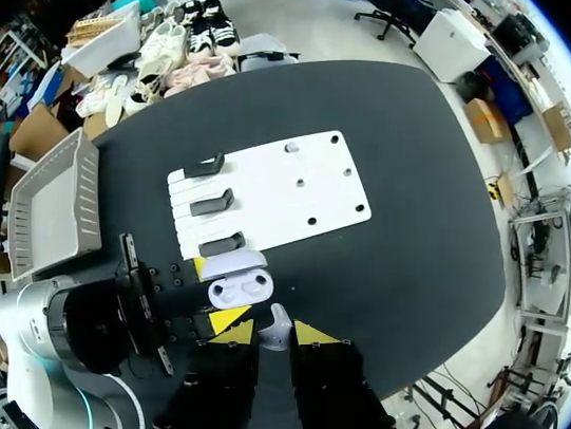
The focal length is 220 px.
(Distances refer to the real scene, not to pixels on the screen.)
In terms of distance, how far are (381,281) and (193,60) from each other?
0.893m

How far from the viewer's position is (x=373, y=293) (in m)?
0.325

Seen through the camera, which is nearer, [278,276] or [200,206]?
[200,206]

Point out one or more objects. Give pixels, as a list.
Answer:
- small earbud (274, 319)

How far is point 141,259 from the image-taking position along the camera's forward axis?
30.7 cm

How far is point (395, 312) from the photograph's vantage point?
0.322 metres

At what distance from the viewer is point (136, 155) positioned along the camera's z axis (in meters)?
0.339

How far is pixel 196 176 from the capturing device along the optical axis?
0.314 meters

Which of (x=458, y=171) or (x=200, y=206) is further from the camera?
(x=458, y=171)

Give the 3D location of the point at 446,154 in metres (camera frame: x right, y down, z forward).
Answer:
(0.356, -0.142, 0.387)

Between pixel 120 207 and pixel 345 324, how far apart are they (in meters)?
0.436

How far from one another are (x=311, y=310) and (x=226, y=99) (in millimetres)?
394

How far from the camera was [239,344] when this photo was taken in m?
0.080

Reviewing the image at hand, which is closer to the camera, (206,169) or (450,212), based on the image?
(206,169)

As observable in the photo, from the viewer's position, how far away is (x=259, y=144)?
1.160 ft

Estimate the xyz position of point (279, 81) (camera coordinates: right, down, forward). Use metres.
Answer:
(-0.009, -0.262, 0.383)

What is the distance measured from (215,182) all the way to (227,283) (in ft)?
0.697

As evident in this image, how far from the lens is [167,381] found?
269 mm
